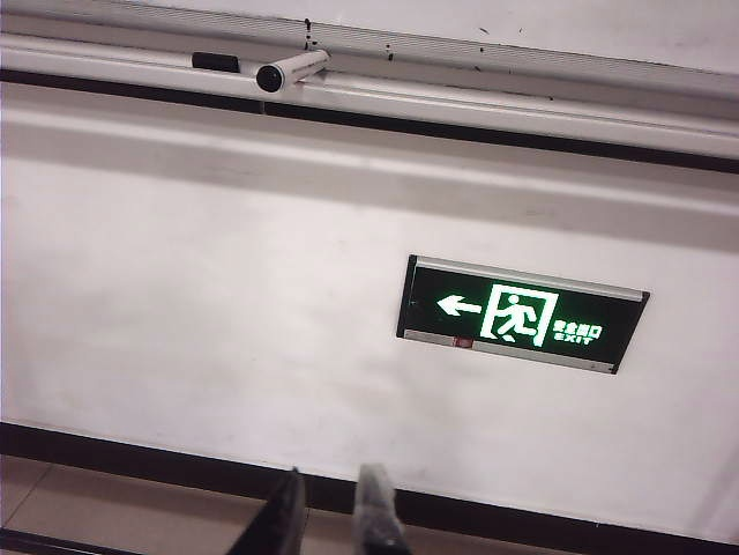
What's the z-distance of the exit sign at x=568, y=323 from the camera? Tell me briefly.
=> The exit sign at x=568, y=323 appears at a camera distance of 33.3 inches.
